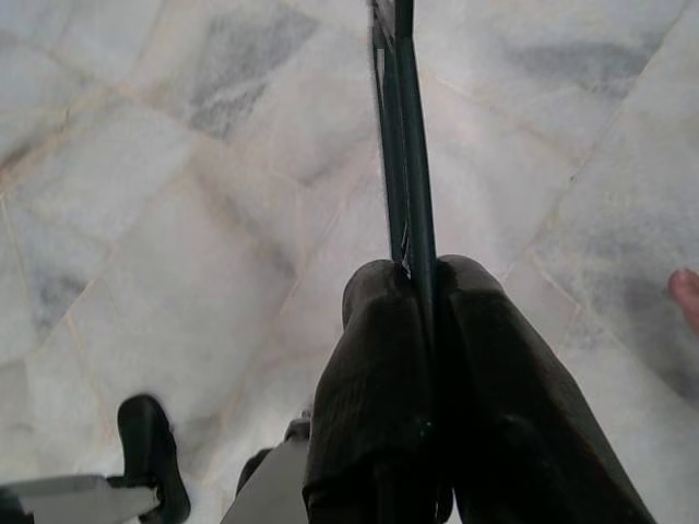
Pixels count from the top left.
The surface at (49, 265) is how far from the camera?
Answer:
~71 centimetres
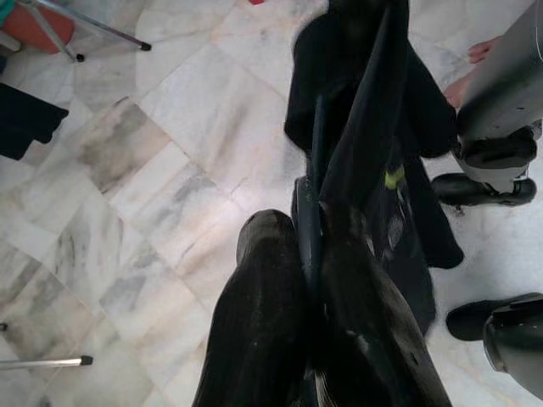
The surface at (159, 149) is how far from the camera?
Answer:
~114 centimetres
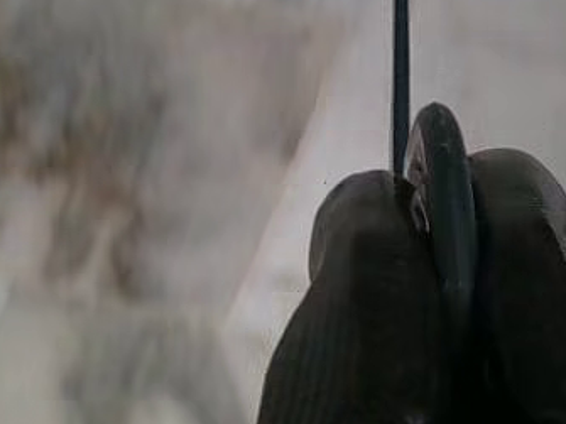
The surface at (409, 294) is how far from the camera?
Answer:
~7 centimetres
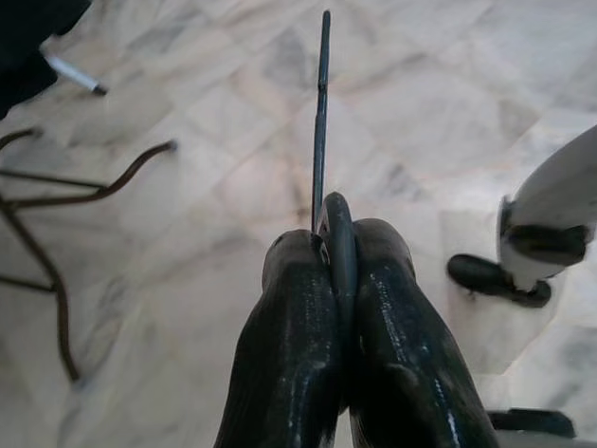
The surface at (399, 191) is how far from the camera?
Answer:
~89 centimetres
